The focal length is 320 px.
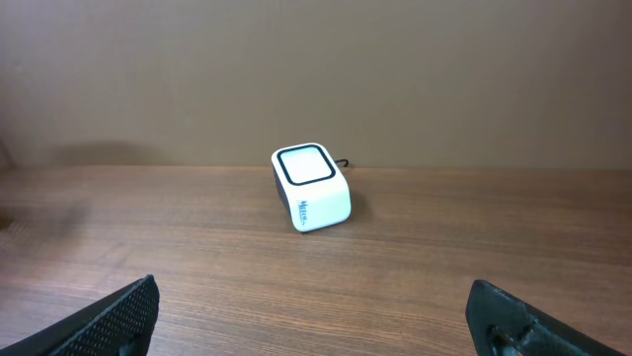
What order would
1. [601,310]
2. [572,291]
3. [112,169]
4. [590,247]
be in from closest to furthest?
[601,310]
[572,291]
[590,247]
[112,169]

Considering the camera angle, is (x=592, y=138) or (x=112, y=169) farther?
(x=112, y=169)

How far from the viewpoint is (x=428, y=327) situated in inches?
11.64

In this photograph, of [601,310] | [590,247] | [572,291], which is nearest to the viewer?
[601,310]

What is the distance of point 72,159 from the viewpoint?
81.8cm

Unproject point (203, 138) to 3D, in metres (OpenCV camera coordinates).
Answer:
(-0.236, -0.083, 0.695)

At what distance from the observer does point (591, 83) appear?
0.483 metres

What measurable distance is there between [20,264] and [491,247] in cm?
63.3

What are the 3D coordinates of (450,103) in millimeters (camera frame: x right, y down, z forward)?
(236, -126, 545)

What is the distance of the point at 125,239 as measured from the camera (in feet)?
1.564

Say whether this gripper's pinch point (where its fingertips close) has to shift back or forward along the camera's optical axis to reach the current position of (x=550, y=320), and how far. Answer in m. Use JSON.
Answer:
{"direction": "back", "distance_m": 0.027}

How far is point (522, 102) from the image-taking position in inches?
20.36

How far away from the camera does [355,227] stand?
0.452 meters

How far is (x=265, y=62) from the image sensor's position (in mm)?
587

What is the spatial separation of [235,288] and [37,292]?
9.94 inches

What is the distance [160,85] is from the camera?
0.659m

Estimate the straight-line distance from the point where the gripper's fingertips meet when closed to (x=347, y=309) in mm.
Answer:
252

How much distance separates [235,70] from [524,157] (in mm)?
548

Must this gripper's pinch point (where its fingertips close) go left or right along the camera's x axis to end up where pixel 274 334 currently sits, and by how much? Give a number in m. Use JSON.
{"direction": "left", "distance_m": 0.037}

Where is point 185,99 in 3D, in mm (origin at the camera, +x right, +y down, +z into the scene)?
(-264, -161, 661)

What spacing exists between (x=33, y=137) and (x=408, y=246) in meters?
0.954

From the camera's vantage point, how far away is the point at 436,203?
0.491 metres

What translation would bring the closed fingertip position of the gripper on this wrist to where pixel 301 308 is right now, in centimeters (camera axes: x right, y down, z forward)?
(-1.1, 10.0, 23.6)

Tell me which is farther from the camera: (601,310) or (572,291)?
(572,291)

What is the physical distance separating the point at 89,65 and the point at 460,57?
735 millimetres

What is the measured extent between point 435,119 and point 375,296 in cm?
35.5

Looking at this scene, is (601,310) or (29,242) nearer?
(601,310)
